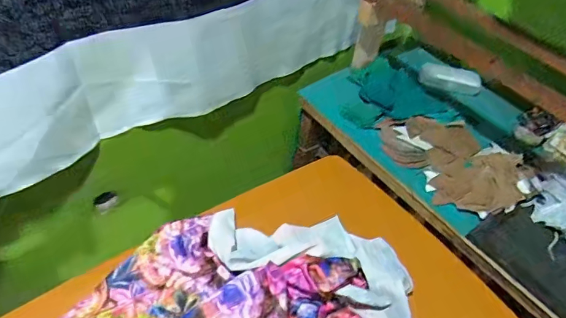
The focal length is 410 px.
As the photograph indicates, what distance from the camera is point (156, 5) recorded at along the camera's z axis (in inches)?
27.79

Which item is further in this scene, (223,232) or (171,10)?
(171,10)

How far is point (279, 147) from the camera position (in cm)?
114.0

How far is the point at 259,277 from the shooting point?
0.516 metres

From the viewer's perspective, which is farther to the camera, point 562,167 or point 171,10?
point 562,167

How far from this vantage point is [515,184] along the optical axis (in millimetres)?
833

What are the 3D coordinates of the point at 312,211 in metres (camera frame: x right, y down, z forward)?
(0.066, 0.116, 0.917)

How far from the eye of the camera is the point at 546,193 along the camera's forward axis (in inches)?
32.35

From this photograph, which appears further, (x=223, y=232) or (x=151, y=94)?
(x=151, y=94)

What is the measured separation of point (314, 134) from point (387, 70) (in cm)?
27.1

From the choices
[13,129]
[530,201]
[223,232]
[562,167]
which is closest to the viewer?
[223,232]

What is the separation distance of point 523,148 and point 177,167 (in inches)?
33.96

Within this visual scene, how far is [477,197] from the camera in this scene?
32.97 inches

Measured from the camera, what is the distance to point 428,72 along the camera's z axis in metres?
1.141

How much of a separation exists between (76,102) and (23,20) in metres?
0.176

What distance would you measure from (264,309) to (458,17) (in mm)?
801

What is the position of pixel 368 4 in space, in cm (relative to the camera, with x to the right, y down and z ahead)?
(18.6, -33.8, 90.7)

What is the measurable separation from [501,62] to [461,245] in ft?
1.409

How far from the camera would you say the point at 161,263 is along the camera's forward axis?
1.863 feet

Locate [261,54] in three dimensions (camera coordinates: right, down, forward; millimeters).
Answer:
(-49, -240, 956)

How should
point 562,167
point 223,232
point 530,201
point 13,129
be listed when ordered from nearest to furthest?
point 223,232, point 13,129, point 530,201, point 562,167

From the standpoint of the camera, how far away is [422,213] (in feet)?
2.811

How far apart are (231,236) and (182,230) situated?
0.071 meters
